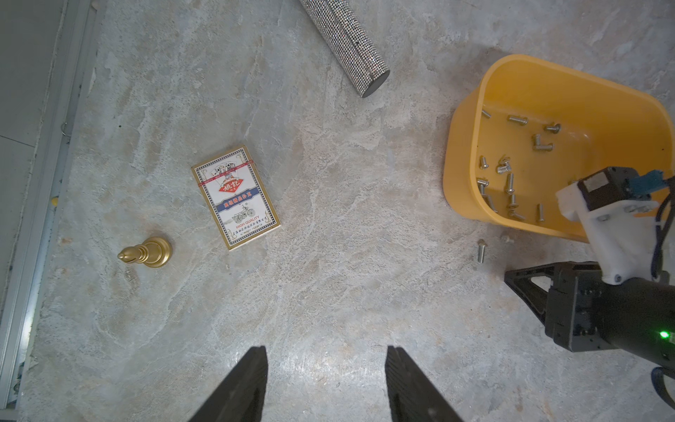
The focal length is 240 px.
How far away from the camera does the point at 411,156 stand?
0.282 meters

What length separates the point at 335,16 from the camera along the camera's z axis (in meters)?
0.236

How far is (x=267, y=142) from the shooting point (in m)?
0.260

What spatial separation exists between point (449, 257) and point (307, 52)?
0.279 metres

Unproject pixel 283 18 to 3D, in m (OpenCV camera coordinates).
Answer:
(-0.053, -0.211, 0.267)

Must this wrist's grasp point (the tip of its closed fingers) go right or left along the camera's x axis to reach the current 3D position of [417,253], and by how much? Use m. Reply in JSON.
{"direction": "right", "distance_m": 0.102}

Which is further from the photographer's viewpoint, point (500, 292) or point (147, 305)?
point (500, 292)

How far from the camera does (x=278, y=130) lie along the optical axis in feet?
0.860

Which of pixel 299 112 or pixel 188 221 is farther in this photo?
pixel 299 112

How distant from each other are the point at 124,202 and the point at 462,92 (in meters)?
0.399

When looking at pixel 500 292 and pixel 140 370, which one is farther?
pixel 500 292

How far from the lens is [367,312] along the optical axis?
10.56 inches

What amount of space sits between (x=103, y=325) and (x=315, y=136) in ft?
0.916

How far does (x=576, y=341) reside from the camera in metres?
0.202

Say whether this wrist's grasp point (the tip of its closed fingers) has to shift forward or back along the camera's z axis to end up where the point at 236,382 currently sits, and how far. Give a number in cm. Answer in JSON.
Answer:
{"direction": "back", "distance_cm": 2.4}

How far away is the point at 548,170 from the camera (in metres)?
0.302

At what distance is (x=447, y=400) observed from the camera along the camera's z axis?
0.910ft

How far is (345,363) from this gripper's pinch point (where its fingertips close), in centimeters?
19.6

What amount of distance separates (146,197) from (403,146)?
285 mm

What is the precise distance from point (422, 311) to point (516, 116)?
0.254 m

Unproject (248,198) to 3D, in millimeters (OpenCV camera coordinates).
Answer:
(-83, -19, 238)

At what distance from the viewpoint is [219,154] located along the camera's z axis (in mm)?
235

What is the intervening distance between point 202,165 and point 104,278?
14.3 centimetres

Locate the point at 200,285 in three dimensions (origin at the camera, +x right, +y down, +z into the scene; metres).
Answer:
(-0.135, 0.065, 0.245)

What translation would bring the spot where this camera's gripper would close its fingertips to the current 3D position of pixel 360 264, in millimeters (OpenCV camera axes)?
(34, -1, 174)
